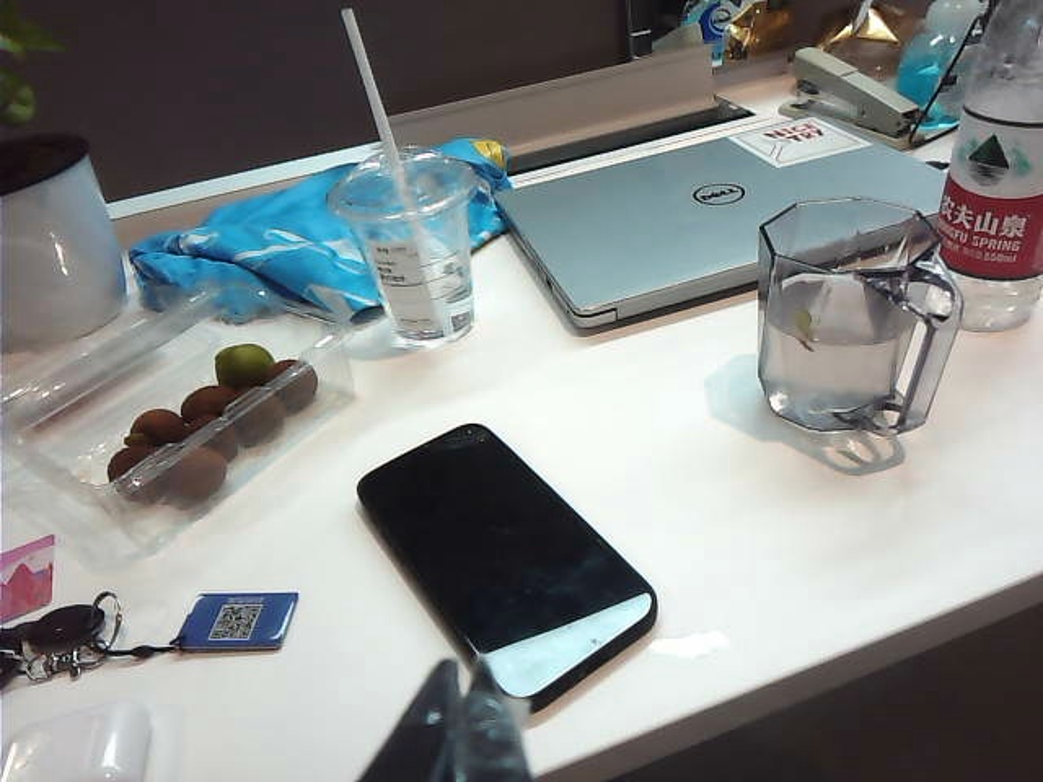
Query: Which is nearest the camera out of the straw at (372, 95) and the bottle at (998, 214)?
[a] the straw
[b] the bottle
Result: b
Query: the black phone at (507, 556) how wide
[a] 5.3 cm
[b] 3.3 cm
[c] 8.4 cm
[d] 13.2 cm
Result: c
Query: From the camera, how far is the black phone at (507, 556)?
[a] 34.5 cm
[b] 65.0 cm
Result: a
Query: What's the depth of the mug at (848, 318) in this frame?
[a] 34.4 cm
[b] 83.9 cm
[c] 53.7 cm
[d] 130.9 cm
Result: a
